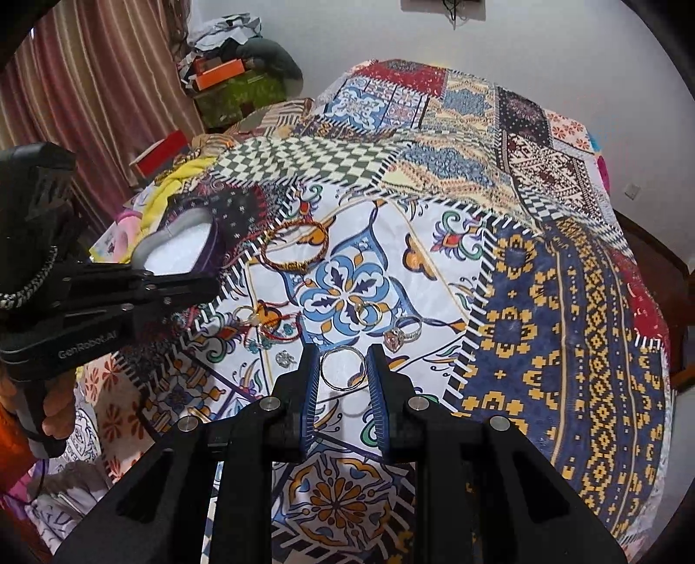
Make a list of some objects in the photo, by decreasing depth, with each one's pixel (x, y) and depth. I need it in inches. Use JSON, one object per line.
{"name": "orange box", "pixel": [230, 69], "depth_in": 41.1}
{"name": "red box", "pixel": [150, 162], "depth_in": 34.9}
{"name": "yellow cloth", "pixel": [154, 209], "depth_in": 17.9}
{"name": "gold beaded bracelet", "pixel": [302, 267], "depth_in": 9.0}
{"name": "silver ring", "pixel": [405, 320], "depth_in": 7.5}

